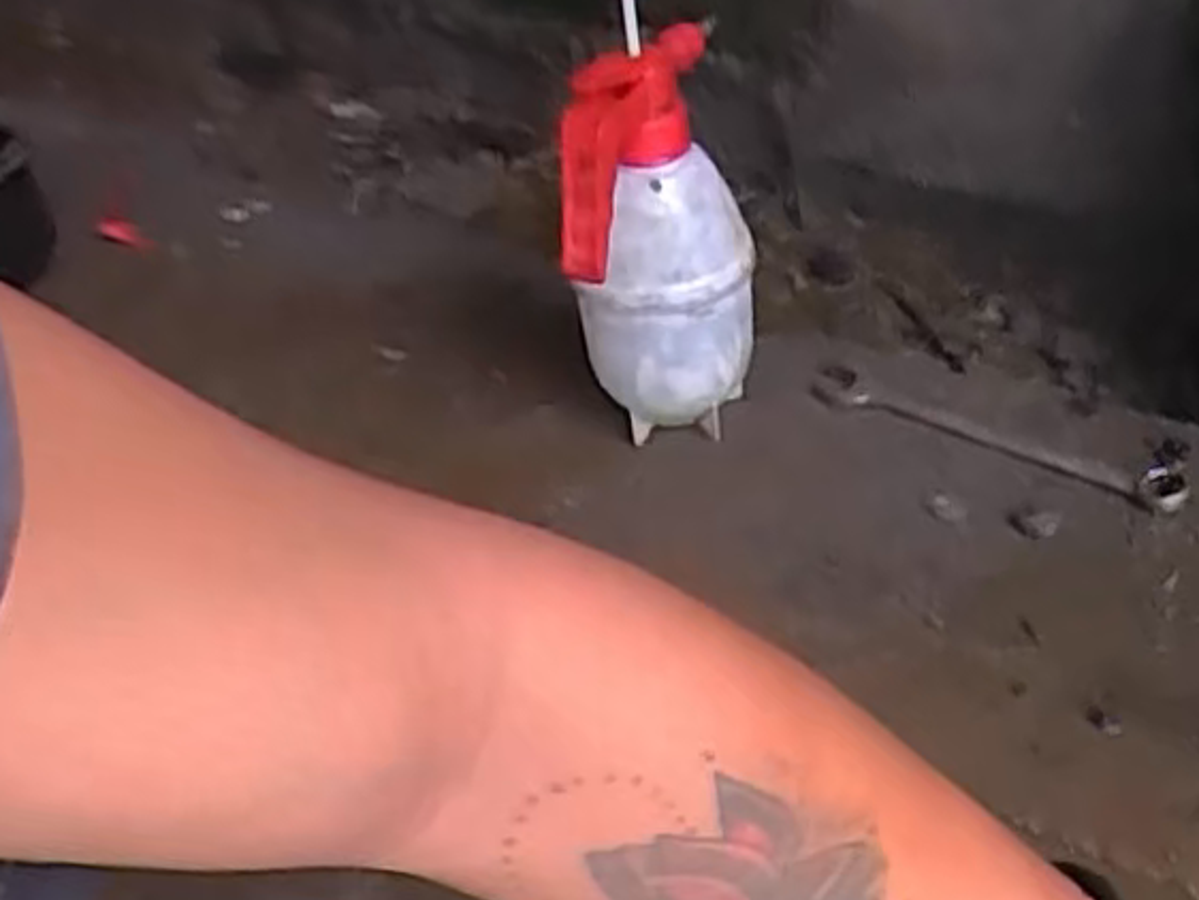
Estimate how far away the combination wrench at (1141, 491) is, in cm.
87.7
